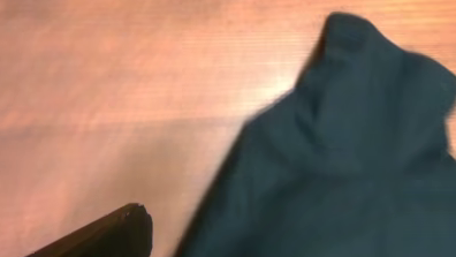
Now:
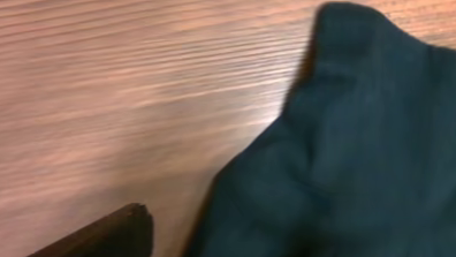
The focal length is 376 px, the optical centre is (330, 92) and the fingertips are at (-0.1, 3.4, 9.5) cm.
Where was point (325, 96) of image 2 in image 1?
[328, 75]
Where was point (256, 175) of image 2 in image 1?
[275, 122]
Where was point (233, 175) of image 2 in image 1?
[259, 120]
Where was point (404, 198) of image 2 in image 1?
[379, 153]
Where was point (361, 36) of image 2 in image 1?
[357, 38]
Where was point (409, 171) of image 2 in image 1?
[384, 134]
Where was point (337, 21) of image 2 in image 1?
[341, 26]
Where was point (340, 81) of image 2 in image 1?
[340, 67]
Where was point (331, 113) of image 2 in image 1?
[331, 88]
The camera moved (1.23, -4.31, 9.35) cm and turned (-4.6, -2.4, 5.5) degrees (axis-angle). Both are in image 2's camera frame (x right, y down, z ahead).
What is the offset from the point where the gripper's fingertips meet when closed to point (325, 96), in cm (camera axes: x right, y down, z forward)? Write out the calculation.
Same point in image 1: (328, 75)
Lens distortion: small
Without the rotation = (328, 75) rotated by (4.6, 2.4, -5.5) degrees = (341, 44)
Shift in y = 44 - 96 = -52 px
Pixels from centre = 44 - 92 = -48 px
Depth = (focal length * move down - pixels from centre * move ahead) / shift = (376 * (-4.31) - (-48) * 9.35) / (-52) = (-1620.56 - (-448.8)) / (-52) = -1171.76 / (-52) = 22.5 cm
Right of the camera = (x - centre x) * depth / focal length = (325 - 330) * 22.5 / 376 = -0.3 cm
Down from the camera = (y - centre y) * depth / focal length = (96 - 92) * 22.5 / 376 = 0.2 cm
From the fingertips = (right, down, depth) - fingertips = (-0.3, 0.2, 22.5) - (-0.1, 3.4, 9.5) = (-0.2, -3.2, 13.0) cm
If I closed now, would that point be between the fingertips? no
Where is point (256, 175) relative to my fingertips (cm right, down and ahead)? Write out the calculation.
Same point in image 1: (275, 122)
Lens distortion: small
Without the rotation = (275, 122) rotated by (4.6, 2.4, -5.5) degrees = (293, 96)
Shift in y = 96 - 175 = -79 px
Pixels from centre = 96 - 92 = 4 px
Depth = (focal length * move down - pixels from centre * move ahead) / shift = (376 * (-4.31) - 4 * 9.35) / (-79) = (-1620.56 - 37.4) / (-79) = -1657.96 / (-79) = 21.0 cm
Right of the camera = (x - centre x) * depth / focal length = (256 - 330) * 21.0 / 376 = -4.1 cm
Down from the camera = (y - centre y) * depth / focal length = (175 - 92) * 21.0 / 376 = 4.6 cm
From the fingertips = (right, down, depth) - fingertips = (-4.1, 4.6, 21.0) - (-0.1, 3.4, 9.5) = (-4.0, 1.2, 11.5) cm
If I closed now, would that point be between the fingertips? no
